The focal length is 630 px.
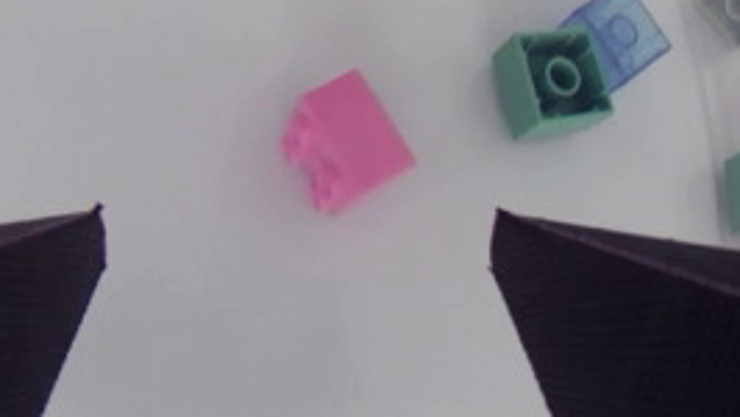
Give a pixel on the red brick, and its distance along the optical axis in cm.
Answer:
(351,140), 16.5 cm

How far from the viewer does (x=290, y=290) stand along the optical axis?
7.26 inches

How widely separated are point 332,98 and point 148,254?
0.228 feet

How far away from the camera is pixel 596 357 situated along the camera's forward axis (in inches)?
3.12

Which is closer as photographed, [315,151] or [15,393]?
[15,393]

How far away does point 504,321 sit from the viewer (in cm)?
19.9

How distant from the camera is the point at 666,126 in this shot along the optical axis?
23.3cm

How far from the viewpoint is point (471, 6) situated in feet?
0.721

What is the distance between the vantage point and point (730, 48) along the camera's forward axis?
22.5 cm

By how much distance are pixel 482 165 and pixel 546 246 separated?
118 mm

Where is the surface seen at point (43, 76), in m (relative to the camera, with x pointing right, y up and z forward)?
(-0.102, 0.038, 0.175)

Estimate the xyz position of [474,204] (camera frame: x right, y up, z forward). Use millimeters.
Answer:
(34, 1, 205)

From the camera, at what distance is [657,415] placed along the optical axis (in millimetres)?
66

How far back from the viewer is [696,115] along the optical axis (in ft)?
0.783

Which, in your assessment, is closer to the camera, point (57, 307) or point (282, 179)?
point (57, 307)

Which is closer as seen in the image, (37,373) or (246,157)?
(37,373)

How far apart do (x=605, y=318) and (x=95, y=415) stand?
14.3cm
